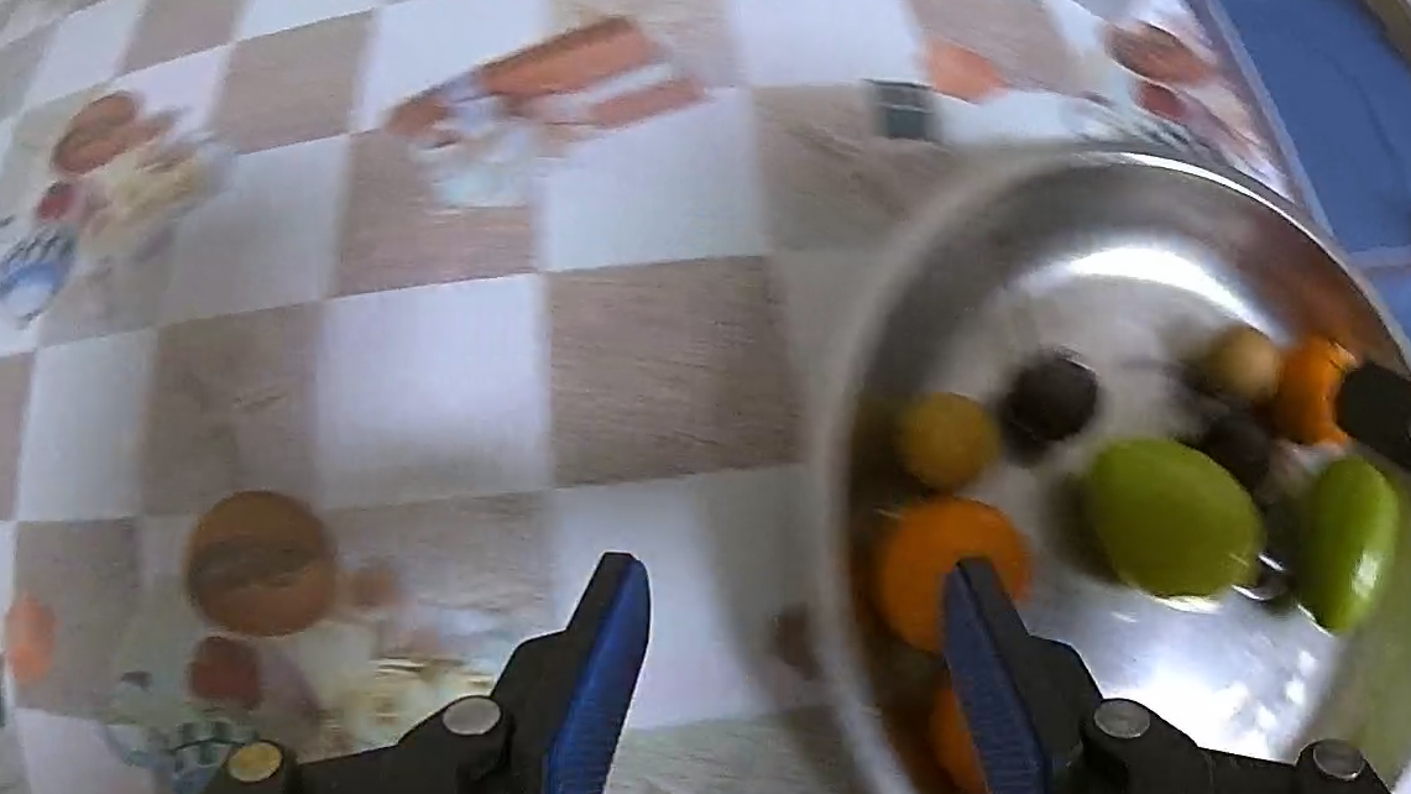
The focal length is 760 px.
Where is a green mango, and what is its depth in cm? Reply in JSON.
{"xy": [1354, 503], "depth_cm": 18.2}
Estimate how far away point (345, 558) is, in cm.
17.0
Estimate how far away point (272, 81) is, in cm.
21.6
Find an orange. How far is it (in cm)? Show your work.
Pixel: (935, 537)
Edge pixels: (877, 610), (1010, 522)
Size in the image = √((1010 − 877)² + (610 − 522)²) = 159 px
Actual size ≈ 3.7 cm
Depth = focal length × actual size / size in the image = 760 × 3.7 / 159 = 17.7 cm
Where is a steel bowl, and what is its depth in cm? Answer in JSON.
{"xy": [1121, 257], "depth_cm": 22.8}
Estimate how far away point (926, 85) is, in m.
0.249
